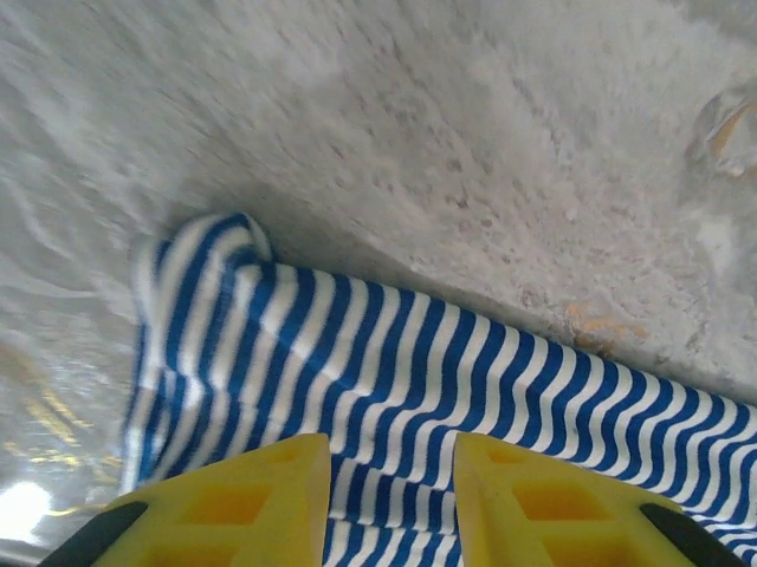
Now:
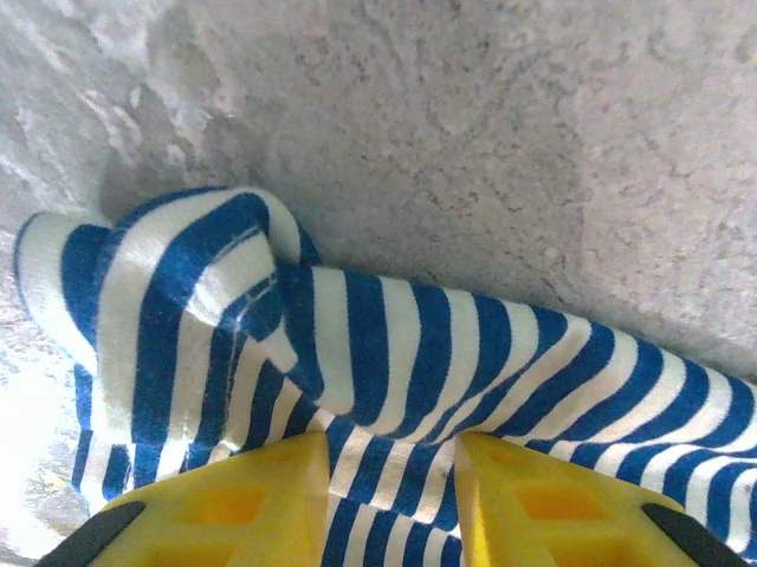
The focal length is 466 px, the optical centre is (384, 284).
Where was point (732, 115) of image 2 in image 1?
[386, 207]
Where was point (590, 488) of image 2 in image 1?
on the gripper
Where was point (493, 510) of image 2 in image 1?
on the gripper
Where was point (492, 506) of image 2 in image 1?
on the gripper
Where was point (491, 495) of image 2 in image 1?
on the gripper
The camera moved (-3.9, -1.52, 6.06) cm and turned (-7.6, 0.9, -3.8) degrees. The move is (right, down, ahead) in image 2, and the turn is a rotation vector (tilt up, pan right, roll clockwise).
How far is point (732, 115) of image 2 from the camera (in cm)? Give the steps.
Match in image 1: (386, 207)
Lens distortion: small
With the camera's turn undone = (386, 207) rotated by (7.6, -0.9, 3.8) degrees = (386, 142)
Shift in x = 386 − 732 = -346 px
Pixels from centre = 386 − 384 = 2 px
Depth = (focal length × move right − pixels from centre × move ahead) ÷ shift = (466 × (-3.9) − 2 × 6.06) ÷ (-346) = (-1817.4 − 12.12) ÷ (-346) = -1829.52 ÷ (-346) = 5.3 cm
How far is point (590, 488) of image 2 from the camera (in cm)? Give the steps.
Match in image 1: it moves with the camera, so can't triangulate
Estimated depth ≈ 6.7 cm
